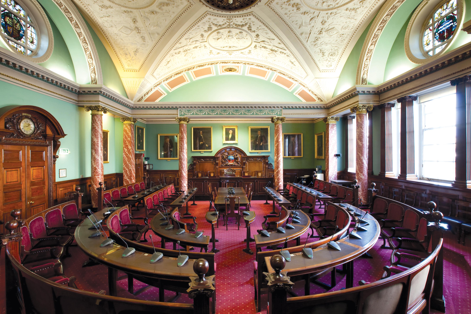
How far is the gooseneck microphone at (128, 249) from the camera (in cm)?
312.9
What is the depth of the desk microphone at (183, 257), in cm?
287.3
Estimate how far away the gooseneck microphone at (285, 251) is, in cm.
296.9
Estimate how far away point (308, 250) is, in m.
3.02
